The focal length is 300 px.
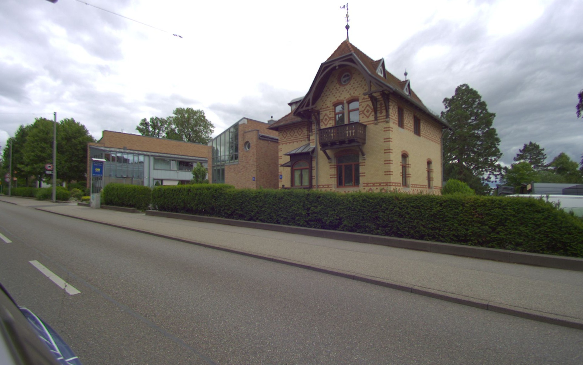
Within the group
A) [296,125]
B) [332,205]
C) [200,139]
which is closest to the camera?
[332,205]

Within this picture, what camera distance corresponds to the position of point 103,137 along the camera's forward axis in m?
43.8

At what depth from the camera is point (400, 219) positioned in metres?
8.24

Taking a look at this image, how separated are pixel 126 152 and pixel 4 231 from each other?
107ft

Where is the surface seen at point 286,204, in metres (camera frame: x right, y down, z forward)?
(-0.01, 0.82, 11.02)

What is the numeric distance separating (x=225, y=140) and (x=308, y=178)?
12.0m

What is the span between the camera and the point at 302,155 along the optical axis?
70.6ft

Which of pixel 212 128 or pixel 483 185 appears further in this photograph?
pixel 212 128

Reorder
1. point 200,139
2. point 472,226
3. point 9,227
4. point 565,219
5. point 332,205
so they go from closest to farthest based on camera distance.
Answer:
point 565,219, point 472,226, point 332,205, point 9,227, point 200,139

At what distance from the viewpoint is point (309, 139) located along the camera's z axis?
23254 millimetres

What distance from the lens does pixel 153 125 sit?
73669 mm

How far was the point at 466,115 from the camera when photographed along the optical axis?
50877 mm

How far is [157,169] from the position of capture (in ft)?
143

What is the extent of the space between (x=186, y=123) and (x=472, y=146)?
5871cm

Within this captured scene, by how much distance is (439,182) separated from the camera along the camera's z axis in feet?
80.2

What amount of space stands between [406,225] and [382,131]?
10685 millimetres

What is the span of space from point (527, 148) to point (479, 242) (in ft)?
247

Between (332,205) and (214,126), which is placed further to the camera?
(214,126)

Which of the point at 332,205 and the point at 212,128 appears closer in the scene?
the point at 332,205

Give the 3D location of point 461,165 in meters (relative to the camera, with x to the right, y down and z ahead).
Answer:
(30.41, -2.67, 52.60)

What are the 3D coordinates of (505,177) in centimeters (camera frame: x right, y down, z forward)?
(4091, -72, 5665)

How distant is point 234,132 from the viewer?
95.8 ft

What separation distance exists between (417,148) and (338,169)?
5761mm
